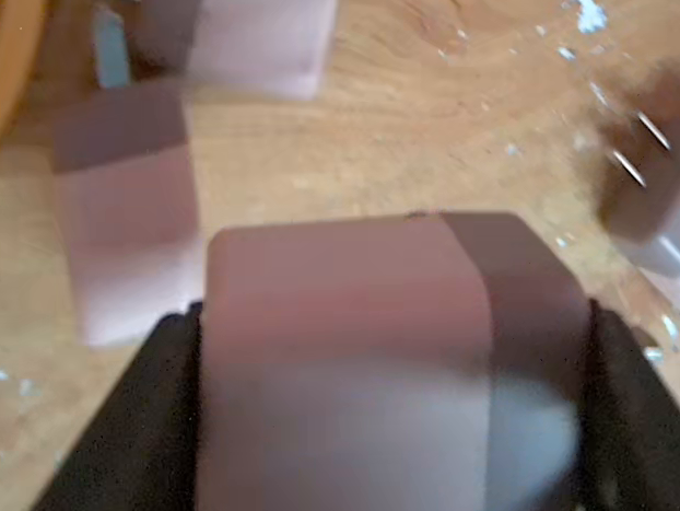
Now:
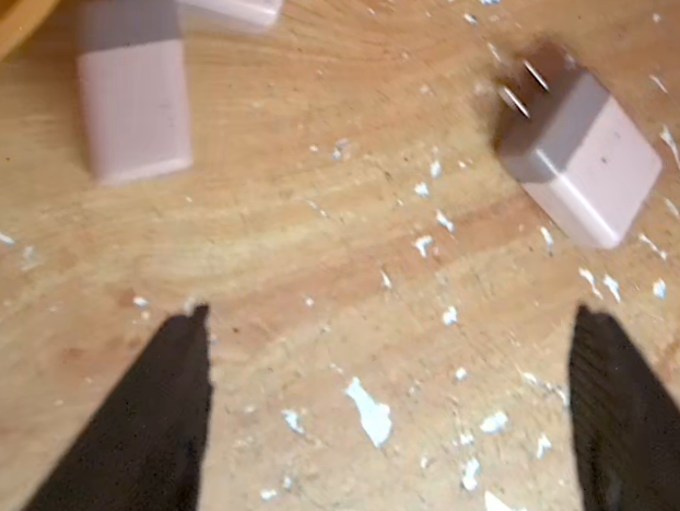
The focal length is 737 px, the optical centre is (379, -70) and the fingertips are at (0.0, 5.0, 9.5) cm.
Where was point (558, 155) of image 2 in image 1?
out of view
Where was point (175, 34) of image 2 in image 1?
[182, 137]
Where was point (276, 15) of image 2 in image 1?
[317, 78]
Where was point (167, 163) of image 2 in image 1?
[172, 306]
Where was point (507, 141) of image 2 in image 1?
[620, 216]
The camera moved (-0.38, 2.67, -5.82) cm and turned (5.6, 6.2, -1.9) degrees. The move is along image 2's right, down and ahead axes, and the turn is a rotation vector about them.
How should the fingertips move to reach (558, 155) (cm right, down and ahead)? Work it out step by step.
Same point in image 1: out of view, so can't triangulate
Estimated depth ≈ 24.9 cm
Right of the camera ≈ 6.0 cm
Down from the camera ≈ 7.1 cm
From the fingertips = (right, down, depth) - fingertips = (6.0, 7.1, 24.9) - (0.0, 5.0, 9.5) = (6.0, 2.1, 15.4) cm
Would the fingertips close on that exact spot? no
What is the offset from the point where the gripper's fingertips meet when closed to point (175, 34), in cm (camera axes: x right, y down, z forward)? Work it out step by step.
Same point in image 1: (182, 137)
Lens distortion: small
With the camera's turn undone = (182, 137) rotated by (-5.6, -6.2, 1.9) degrees = (77, 218)
Shift in y = 218 - 34 = 184 px
Pixels from centre = 218 - (-70) = 288 px
Depth = (focal length * move down - pixels from centre * move ahead) / shift = (737 * 2.67 - 288 * (-5.82)) / 184 = (1967.79 - (-1676.16)) / 184 = 3643.95 / 184 = 19.8 cm
Right of the camera ≈ -5.5 cm
Down from the camera ≈ 2.6 cm
From the fingertips = (right, down, depth) - fingertips = (-5.5, 2.6, 19.8) - (0.0, 5.0, 9.5) = (-5.5, -2.4, 10.3) cm
Would the fingertips close on that exact spot? no
